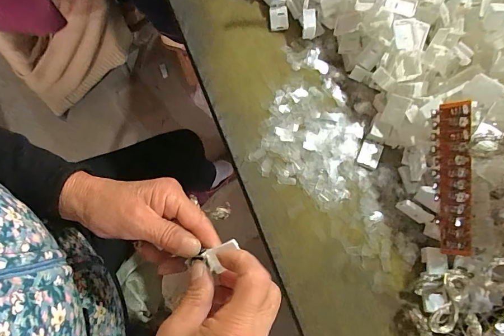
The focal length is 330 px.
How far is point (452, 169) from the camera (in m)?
0.273
